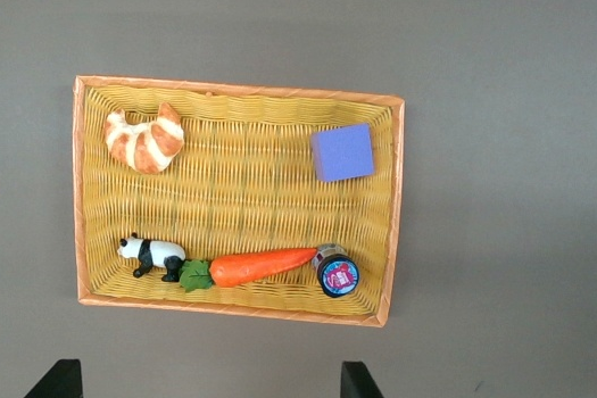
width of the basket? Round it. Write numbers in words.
Twenty-eight centimetres.
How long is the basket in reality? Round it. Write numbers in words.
Forty centimetres.
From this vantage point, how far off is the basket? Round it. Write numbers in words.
Sixty centimetres.
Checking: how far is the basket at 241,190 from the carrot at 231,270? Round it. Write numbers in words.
Eleven centimetres.
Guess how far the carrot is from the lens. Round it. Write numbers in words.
Fifty-eight centimetres.
